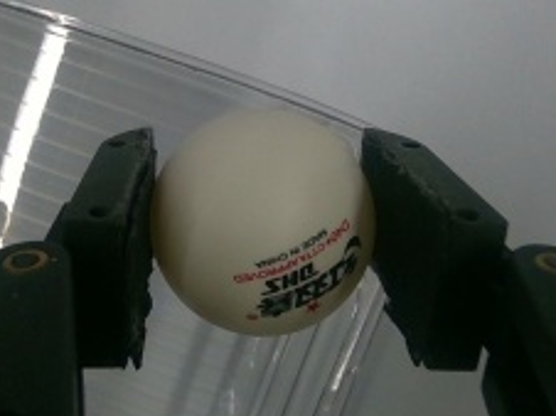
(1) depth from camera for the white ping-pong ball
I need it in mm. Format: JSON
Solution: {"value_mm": 77}
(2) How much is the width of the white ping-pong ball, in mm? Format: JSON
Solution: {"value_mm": 35}
